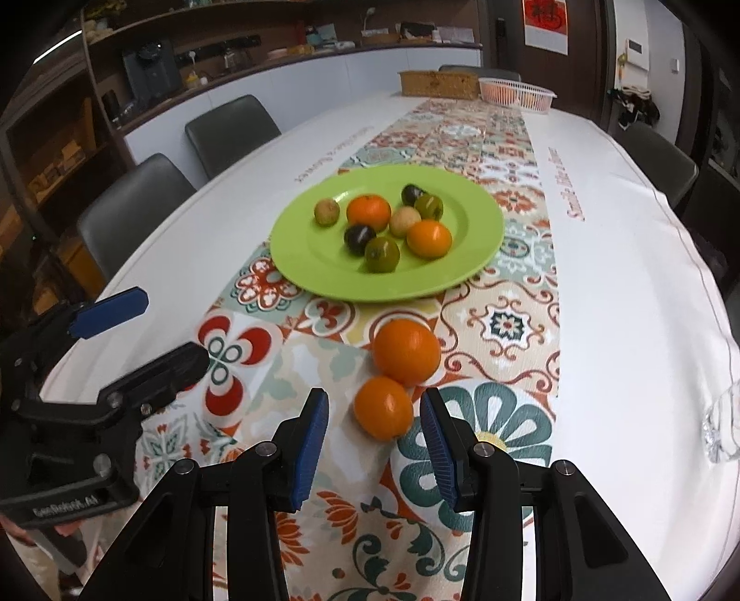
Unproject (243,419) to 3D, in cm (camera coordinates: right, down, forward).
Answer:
(-8.8, 6.8, 16.9)

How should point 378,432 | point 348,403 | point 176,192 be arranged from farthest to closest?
point 176,192 → point 348,403 → point 378,432

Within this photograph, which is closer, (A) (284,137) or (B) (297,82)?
(A) (284,137)

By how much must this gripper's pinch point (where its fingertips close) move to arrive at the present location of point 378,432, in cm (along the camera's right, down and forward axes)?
(0.1, 2.2, 0.9)

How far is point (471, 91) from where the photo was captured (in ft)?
2.169

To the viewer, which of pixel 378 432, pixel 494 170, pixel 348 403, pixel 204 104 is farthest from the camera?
pixel 204 104

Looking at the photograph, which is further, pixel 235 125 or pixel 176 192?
pixel 235 125

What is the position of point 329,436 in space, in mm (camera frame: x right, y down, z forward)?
(-27, 70, 158)

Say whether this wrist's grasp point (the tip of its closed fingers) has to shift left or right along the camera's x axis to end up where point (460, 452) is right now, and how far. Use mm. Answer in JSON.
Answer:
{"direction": "right", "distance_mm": 25}

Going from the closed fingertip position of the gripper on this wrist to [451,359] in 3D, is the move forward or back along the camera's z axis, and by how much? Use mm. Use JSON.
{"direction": "forward", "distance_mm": 49}

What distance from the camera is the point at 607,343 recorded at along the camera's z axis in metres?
0.164

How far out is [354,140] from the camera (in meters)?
0.466

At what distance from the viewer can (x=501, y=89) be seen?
60.2 cm

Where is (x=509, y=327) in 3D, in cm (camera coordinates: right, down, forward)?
(9.5, 0.6, 18.6)

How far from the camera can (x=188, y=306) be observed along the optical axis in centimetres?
24.6

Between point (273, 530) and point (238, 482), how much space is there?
0.056 feet

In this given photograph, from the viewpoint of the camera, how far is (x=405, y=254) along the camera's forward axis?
23.5cm

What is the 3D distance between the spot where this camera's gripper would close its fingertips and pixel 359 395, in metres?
0.021

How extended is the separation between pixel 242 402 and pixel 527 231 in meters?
0.293

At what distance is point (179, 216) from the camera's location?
0.399m

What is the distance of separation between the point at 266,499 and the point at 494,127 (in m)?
0.677

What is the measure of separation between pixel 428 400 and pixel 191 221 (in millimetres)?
452

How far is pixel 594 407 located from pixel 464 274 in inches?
5.17

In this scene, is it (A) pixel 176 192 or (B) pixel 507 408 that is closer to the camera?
(B) pixel 507 408

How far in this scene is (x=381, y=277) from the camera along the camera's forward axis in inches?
8.27

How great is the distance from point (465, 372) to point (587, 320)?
114 millimetres

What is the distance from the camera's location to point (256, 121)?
2.881 ft
